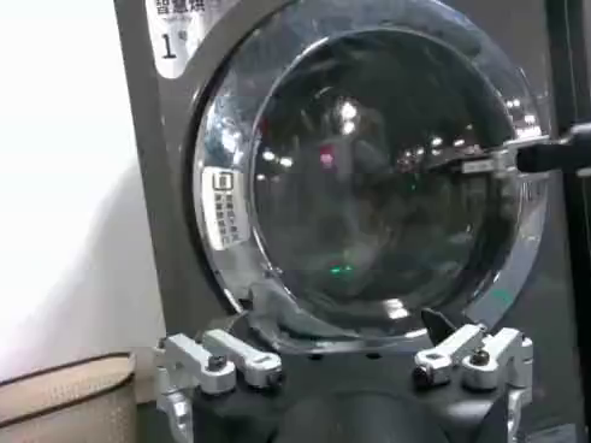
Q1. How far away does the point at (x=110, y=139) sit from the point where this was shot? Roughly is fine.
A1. ~132 centimetres

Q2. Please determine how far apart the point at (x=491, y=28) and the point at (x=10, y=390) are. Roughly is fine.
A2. ~132 centimetres

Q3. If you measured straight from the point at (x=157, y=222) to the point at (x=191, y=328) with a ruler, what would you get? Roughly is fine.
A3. ~15 centimetres

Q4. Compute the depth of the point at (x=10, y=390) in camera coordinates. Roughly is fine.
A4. ~102 centimetres

